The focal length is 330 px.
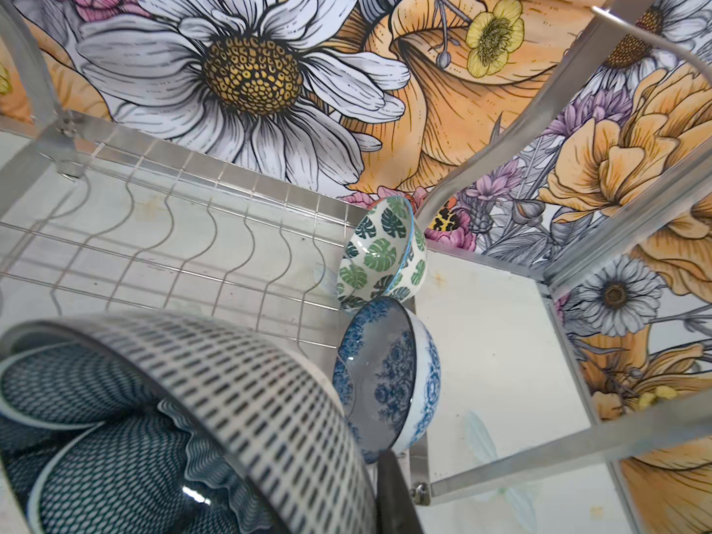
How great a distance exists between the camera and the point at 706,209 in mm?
434

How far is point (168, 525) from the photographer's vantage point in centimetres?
11.3

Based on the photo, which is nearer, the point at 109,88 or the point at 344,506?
the point at 344,506

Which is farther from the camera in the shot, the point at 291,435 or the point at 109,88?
the point at 109,88

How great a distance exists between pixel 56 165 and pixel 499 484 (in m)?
0.486

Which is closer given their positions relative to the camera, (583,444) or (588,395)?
(583,444)

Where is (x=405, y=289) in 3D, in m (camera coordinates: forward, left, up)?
(0.301, -0.046, -0.021)

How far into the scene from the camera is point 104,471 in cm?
10.4

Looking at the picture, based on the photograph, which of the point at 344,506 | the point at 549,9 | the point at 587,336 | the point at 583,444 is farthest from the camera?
the point at 587,336

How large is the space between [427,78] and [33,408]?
400mm

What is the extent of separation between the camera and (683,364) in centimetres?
41.9

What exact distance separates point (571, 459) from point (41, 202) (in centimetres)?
47.6

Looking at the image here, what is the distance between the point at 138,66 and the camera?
14.22 inches

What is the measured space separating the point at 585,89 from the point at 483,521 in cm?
44.9

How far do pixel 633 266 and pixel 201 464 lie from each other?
62.7 cm

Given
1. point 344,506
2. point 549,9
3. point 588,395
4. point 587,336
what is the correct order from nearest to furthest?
point 344,506 → point 549,9 → point 588,395 → point 587,336

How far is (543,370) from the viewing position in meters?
0.449

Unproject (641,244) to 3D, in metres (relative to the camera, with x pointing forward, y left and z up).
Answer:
(0.501, -0.442, 0.032)

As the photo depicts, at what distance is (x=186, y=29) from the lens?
33.7cm

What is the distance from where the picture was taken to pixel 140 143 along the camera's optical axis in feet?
1.190

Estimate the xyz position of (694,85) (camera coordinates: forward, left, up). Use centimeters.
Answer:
(37.6, -38.6, 19.3)

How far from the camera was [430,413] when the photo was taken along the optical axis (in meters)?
0.219

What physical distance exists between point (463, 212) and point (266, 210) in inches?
11.89
